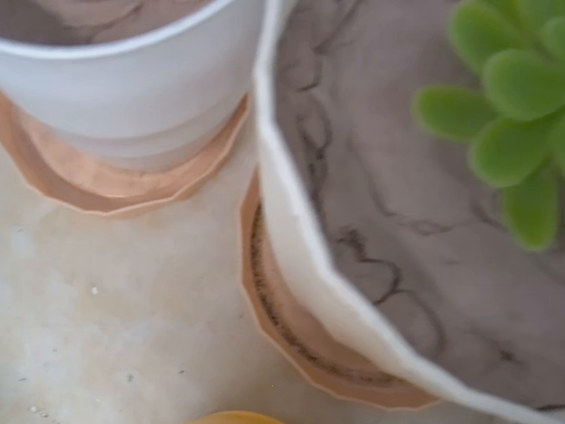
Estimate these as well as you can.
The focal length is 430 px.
Please give distance of point (382,108) from point (74,343). Give it in cm. Digits only.

17.0

Tell me the distance from the viewpoint to point (437,45). Give it in cm. Digits only.

11.8

Which is farther away in this picture, point (74,343) or point (446,167)?

point (74,343)

Check whether point (94,296) lies at a greater depth than point (382,108).

Yes

